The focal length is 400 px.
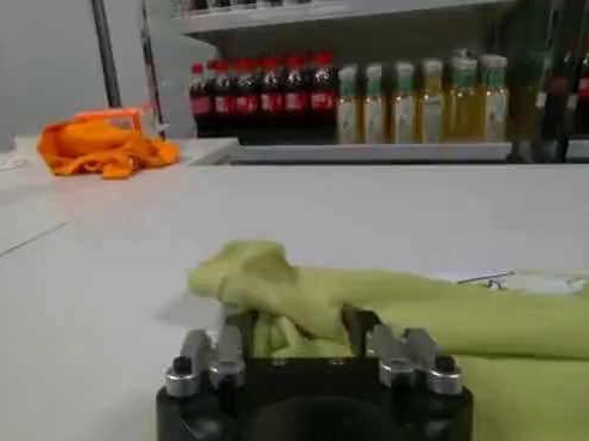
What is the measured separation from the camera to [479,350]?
7.50 inches

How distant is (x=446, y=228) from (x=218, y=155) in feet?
1.798

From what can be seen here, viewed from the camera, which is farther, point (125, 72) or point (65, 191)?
point (125, 72)

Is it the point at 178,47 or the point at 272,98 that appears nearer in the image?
the point at 272,98

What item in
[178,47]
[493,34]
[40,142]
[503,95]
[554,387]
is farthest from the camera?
[178,47]

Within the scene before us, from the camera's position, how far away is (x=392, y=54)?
1.294m

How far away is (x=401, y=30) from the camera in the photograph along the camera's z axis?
1.266 meters

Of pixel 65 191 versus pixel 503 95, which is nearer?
pixel 65 191

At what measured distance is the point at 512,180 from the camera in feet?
1.579

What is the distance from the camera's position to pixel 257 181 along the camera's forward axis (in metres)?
0.533

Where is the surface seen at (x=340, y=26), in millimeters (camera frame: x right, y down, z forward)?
(144, -619, 1277)

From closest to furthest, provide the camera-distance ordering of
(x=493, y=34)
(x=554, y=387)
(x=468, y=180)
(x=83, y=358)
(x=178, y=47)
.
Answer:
(x=554, y=387) → (x=83, y=358) → (x=468, y=180) → (x=493, y=34) → (x=178, y=47)

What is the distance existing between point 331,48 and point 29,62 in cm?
155.1

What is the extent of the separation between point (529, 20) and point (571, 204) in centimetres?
75.6

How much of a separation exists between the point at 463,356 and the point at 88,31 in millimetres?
2142

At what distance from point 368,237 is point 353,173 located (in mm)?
221

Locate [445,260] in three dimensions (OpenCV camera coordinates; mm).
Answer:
(112, 30, 300)

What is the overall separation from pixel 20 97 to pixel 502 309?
2.401m

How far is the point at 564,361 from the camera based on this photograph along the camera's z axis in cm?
18.1

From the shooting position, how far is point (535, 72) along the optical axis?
0.896 m

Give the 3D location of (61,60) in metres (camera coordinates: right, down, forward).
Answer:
(-1.126, -0.774, 1.861)

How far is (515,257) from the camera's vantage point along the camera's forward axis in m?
0.300

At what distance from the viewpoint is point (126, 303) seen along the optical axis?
0.841 ft
